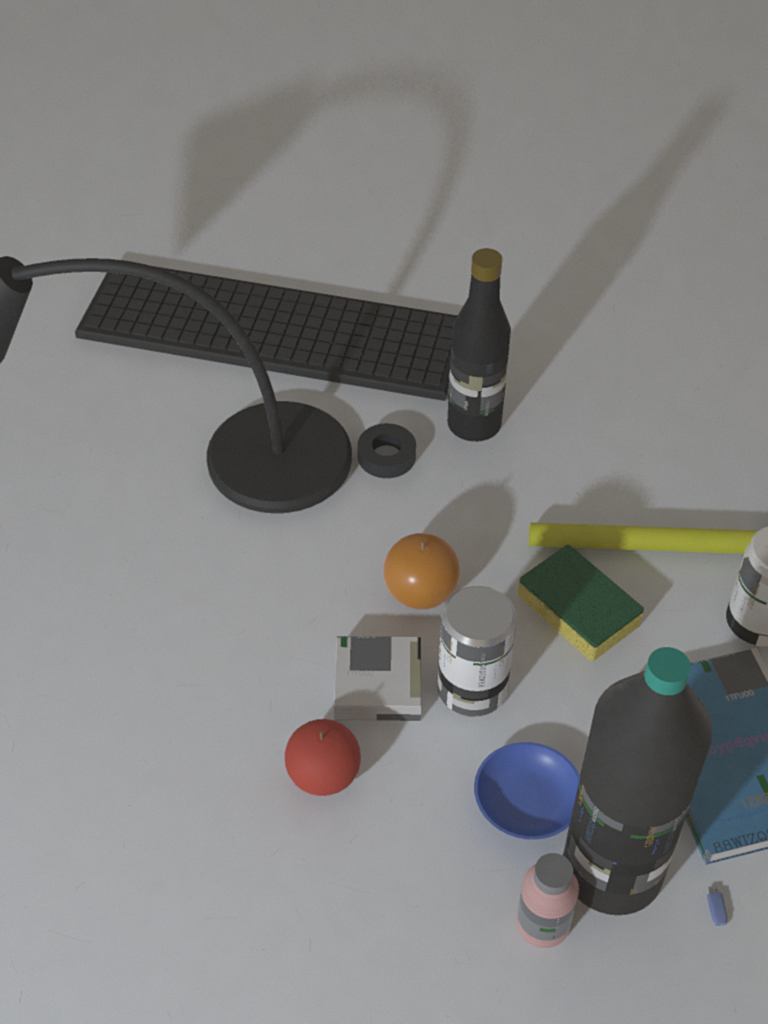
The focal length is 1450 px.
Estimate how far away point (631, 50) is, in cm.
206.1
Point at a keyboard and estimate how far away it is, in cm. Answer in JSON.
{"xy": [279, 331], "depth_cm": 165.8}
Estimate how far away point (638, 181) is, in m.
1.867
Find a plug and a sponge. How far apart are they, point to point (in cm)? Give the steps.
Plug: at (717, 906), depth ≈ 122.1 cm
Sponge: at (580, 602), depth ≈ 139.7 cm
Gap in the image plane ≈ 26.1 cm
Depth gap = 139.7 − 122.1 = 17.6 cm
Total distance = √(gap in the image plane² + depth gap²) = √(26.1² + 17.6²) = 31.5 cm
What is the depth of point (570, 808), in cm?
127.5
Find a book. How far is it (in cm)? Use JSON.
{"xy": [732, 757], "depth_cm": 130.1}
